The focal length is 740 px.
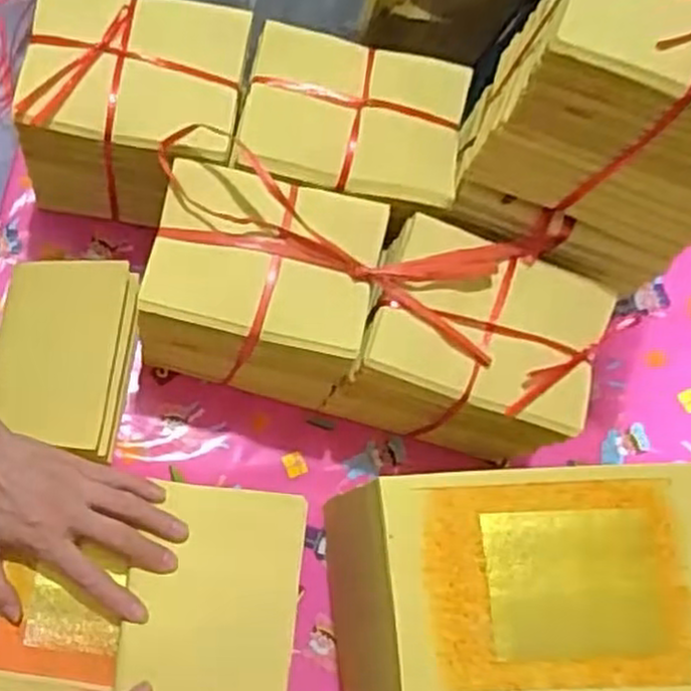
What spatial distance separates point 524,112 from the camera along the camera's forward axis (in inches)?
21.37

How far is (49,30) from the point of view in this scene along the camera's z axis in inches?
21.92

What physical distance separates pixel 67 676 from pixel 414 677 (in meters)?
0.226

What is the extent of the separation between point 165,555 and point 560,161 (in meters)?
0.370

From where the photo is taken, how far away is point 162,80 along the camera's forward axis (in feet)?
1.894

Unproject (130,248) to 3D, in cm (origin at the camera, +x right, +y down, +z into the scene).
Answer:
(-19.9, -8.4, 66.4)

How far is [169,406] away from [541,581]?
32.2 centimetres

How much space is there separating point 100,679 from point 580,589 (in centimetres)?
31.6

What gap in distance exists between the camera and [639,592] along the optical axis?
1.675ft

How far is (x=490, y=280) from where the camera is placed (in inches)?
23.28

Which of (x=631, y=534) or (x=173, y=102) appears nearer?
(x=631, y=534)

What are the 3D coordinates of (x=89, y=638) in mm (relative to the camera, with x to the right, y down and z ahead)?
(-172, 198, 450)

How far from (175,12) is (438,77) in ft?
0.670

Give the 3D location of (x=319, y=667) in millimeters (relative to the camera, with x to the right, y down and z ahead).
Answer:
(-23, 272, 599)

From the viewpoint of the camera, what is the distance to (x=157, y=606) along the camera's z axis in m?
0.461

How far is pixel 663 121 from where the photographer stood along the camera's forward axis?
1.720 feet

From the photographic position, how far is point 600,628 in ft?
1.633

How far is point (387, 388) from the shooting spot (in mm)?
586

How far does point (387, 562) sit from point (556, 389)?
18.6 centimetres
